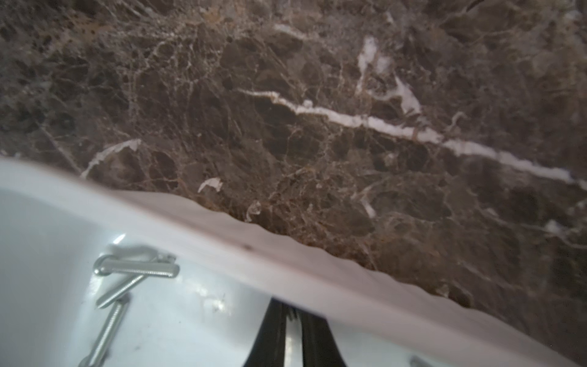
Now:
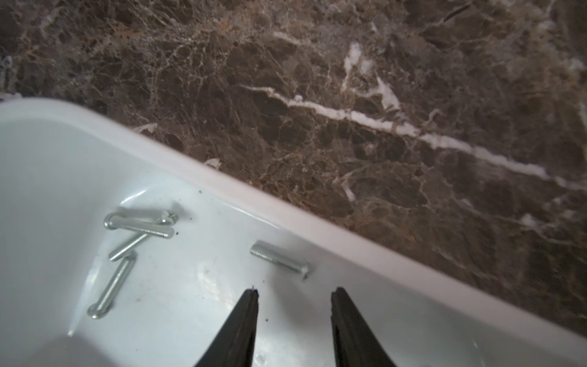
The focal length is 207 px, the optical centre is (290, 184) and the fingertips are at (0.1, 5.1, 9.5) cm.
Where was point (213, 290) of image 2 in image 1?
[225, 330]
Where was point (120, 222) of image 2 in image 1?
[113, 266]
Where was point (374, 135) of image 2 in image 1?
[393, 143]
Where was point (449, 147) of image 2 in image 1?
[473, 154]
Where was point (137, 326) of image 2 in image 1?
out of view
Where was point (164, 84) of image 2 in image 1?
[145, 91]
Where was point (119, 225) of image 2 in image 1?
[112, 270]
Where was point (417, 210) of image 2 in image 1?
[441, 223]
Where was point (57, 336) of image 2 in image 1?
out of view
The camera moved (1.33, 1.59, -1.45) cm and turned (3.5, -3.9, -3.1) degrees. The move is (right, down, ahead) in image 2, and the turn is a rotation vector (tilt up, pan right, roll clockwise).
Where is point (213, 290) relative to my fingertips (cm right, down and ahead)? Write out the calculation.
Match in image 1: (225, 330)
Lens distortion: small
With the camera's turn undone = (225, 330) rotated by (-3.5, 3.9, 3.1) degrees = (229, 343)
Disparity in y = 343 − 290 = 53 px
Pixels from centre = 343 − 184 = 159 px
Depth = (focal length × move down − pixels from centre × move ahead) ÷ disparity = (207 × 1.59 − 159 × (-1.45)) ÷ 53 = (329.13 − (-230.55)) ÷ 53 = 559.68 ÷ 53 = 10.6 cm
Right of the camera ≈ -4.0 cm
Down from the camera ≈ 5.1 cm
Offset = (right, down, depth) − fingertips = (-4.0, 5.1, 10.6) − (0.1, 5.1, 9.5) = (-4.1, 0.0, 1.1) cm
If I closed now, would that point be between the fingertips? maybe
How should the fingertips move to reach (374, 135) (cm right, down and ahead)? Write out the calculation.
Match in image 1: (393, 143)
Lens distortion: small
With the camera's turn undone = (393, 143) rotated by (-3.5, 3.9, 3.1) degrees = (412, 161)
Disparity in x = 412 − 374 = 38 px
Pixels from centre = 412 − 290 = 122 px
Depth = (focal length × move right − pixels from centre × move ahead) ÷ disparity = (207 × 1.33 − 122 × (-1.45)) ÷ 38 = (275.31 − (-176.9)) ÷ 38 = 452.21 ÷ 38 = 11.9 cm
Right of the camera ≈ 4.8 cm
Down from the camera ≈ -2.6 cm
Offset = (right, down, depth) − fingertips = (4.8, -2.6, 11.9) − (0.1, 5.1, 9.5) = (4.7, -7.7, 2.4) cm
If I closed now, would that point be between the fingertips? no
